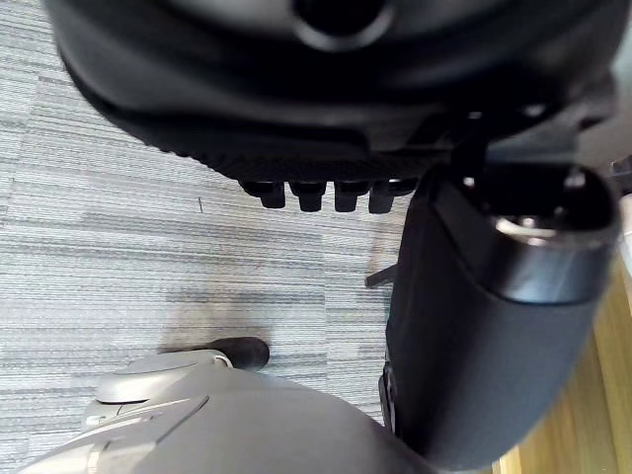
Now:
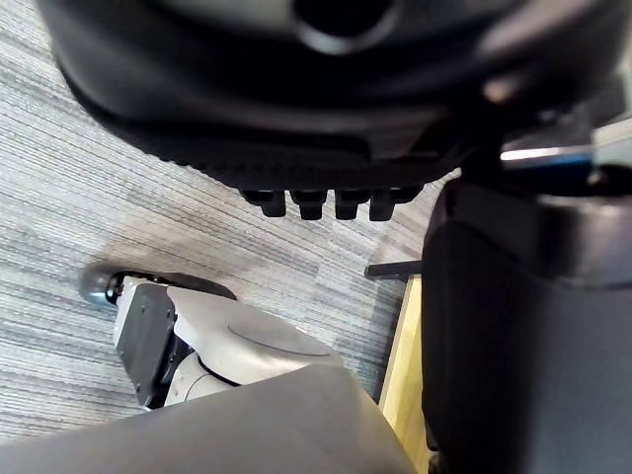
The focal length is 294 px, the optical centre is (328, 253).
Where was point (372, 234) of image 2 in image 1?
[361, 250]
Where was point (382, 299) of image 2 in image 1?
[391, 301]
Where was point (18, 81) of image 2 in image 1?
[70, 250]
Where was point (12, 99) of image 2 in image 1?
[70, 263]
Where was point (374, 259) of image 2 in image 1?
[371, 270]
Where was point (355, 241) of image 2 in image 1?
[348, 262]
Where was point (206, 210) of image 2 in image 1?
[222, 286]
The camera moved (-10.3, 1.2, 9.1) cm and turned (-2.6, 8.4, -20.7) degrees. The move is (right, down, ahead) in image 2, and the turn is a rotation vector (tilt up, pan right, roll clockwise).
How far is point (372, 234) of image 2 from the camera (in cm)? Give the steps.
In image 1: (361, 250)
Lens distortion: small
With the camera's turn undone = (361, 250) rotated by (2.6, -8.4, 20.7) degrees = (320, 241)
Disparity in x = 320 - 372 = -52 px
Pixels from centre = 320 - 328 = -8 px
Depth = (focal length * move right - pixels from centre * move ahead) / disparity = (294 * (-10.3) - (-8) * 9.1) / (-52) = (-3028.2 - (-72.8)) / (-52) = -2955.4 / (-52) = 56.8 cm
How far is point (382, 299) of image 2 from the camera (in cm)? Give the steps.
In image 1: (391, 301)
Lens distortion: small
With the camera's turn undone = (391, 301) rotated by (2.6, -8.4, 20.7) degrees = (330, 298)
Disparity in x = 330 - 382 = -52 px
Pixels from centre = 330 - 328 = 2 px
Depth = (focal length * move right - pixels from centre * move ahead) / disparity = (294 * (-10.3) - 2 * 9.1) / (-52) = (-3028.2 - 18.2) / (-52) = -3046.4 / (-52) = 58.6 cm
